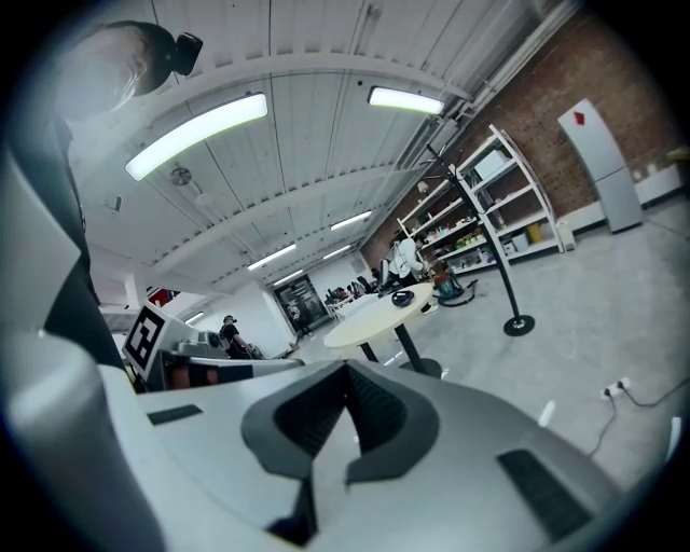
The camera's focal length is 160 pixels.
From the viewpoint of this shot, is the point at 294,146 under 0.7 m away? no
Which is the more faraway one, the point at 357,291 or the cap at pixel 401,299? Farther: the point at 357,291
